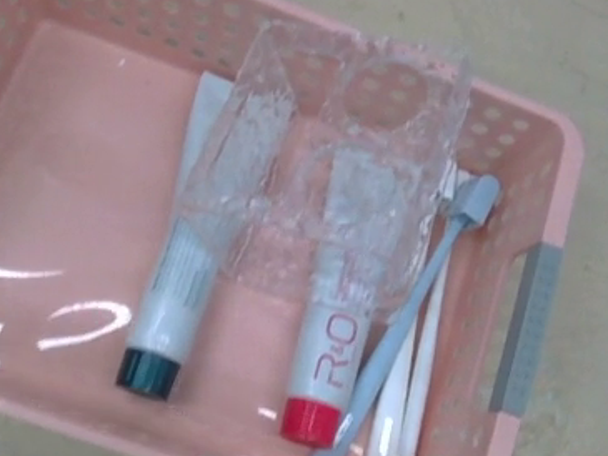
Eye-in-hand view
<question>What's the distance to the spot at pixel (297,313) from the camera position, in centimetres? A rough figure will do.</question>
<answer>38</answer>
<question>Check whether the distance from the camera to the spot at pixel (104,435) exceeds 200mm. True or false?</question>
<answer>true</answer>
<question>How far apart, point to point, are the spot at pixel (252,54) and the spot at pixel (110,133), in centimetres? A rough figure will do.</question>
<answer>10</answer>
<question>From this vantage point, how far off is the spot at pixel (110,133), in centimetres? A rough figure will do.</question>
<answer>39</answer>
